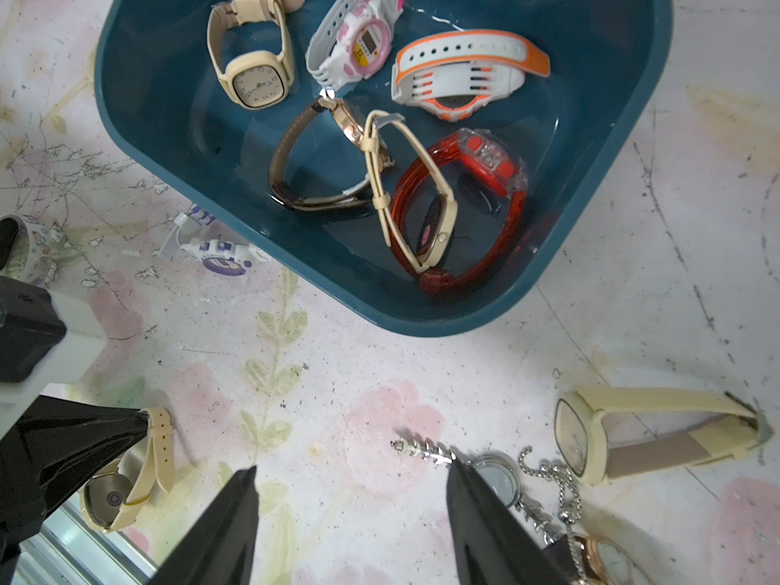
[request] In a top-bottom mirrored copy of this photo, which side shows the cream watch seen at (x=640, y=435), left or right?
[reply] Right
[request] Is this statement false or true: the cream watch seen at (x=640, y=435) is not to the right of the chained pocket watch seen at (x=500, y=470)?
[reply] False
